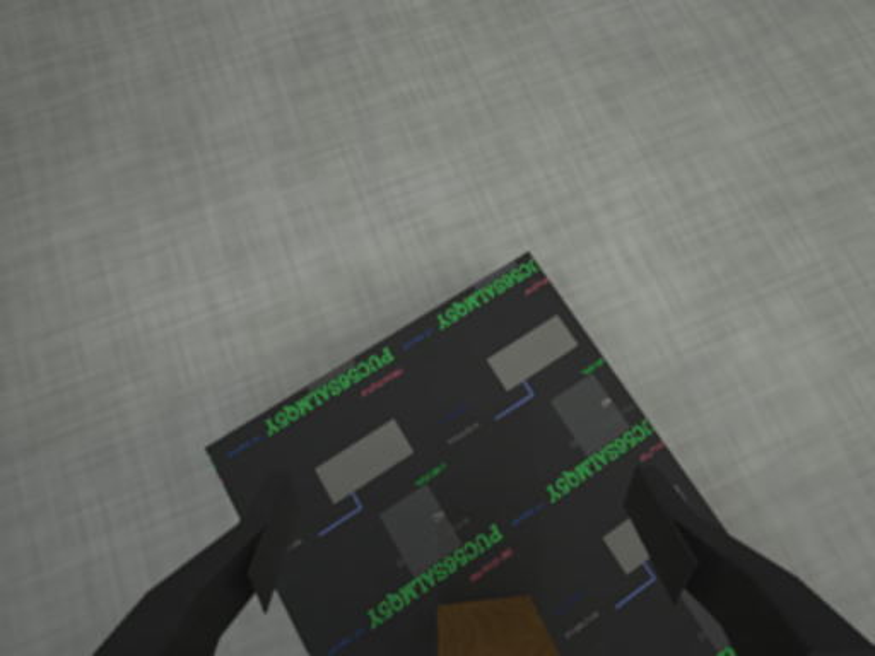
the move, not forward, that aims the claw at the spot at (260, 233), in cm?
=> The move is 9.9 centimeters left and 4.6 centimeters up.
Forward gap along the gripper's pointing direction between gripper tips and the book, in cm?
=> Around 2.6 centimeters forward.
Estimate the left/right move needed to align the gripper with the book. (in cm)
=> That's 0.6 centimeters right.
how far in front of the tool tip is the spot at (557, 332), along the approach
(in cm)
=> 6.4 centimeters or so.
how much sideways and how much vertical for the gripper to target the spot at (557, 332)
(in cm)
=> I'd say 4.5 centimeters right and 1.8 centimeters up.
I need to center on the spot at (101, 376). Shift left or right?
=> Hmm, left.
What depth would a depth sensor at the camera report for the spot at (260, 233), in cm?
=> It's 20.2 centimeters away.
